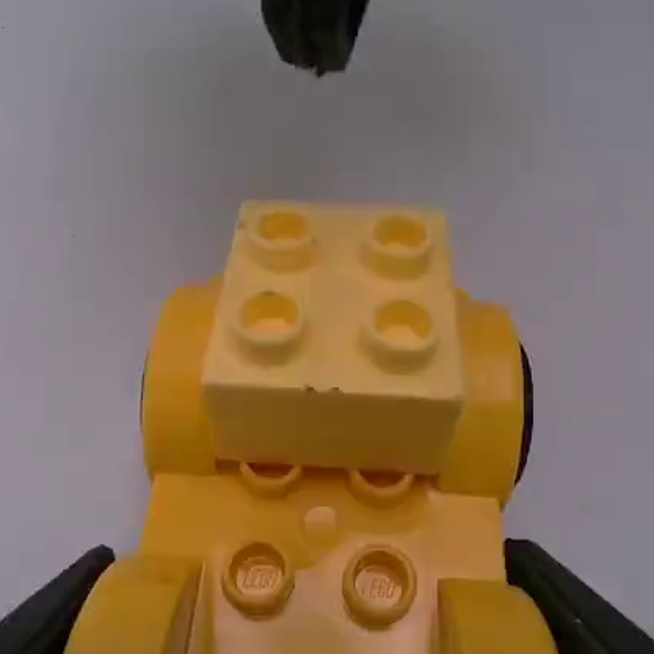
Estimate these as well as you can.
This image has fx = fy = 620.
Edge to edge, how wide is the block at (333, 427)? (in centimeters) about 3.1 centimeters
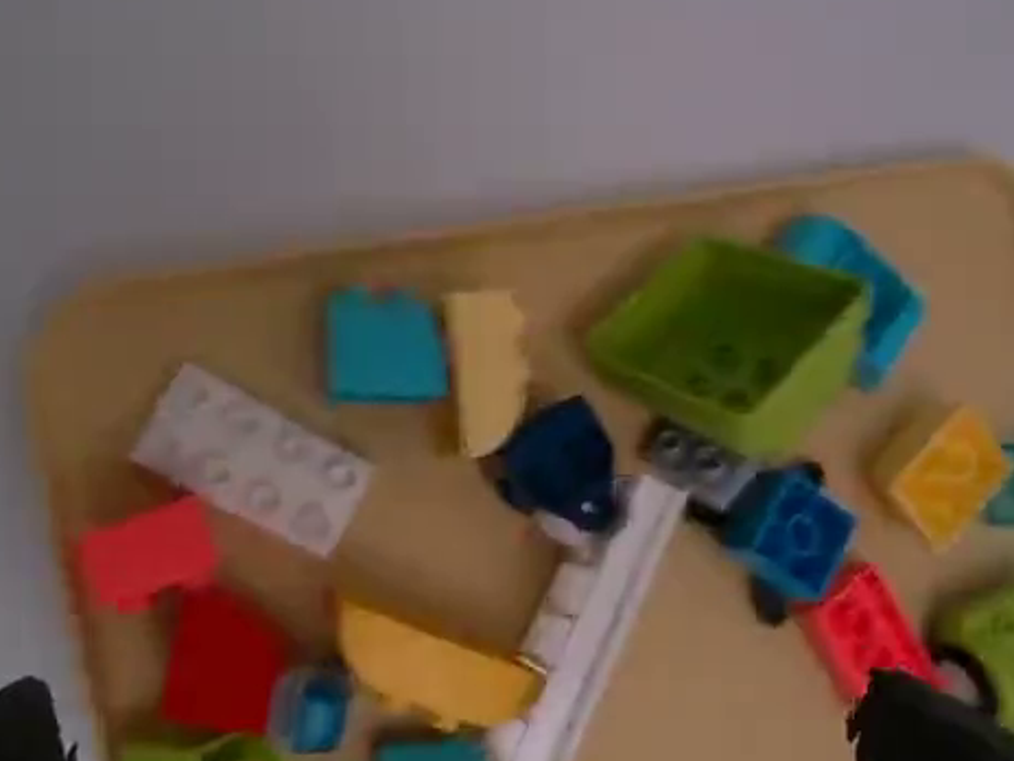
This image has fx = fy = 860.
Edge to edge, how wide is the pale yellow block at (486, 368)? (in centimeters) about 2.4 centimeters
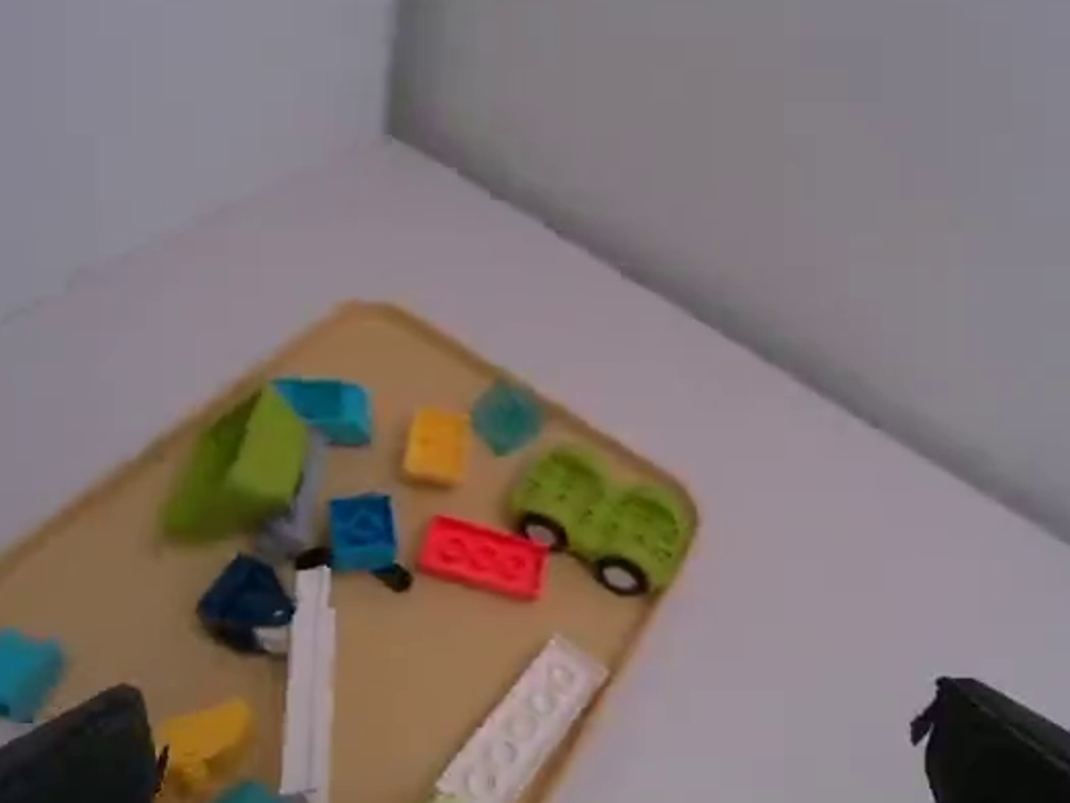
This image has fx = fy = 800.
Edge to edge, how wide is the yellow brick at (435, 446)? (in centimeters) about 3.5 centimeters
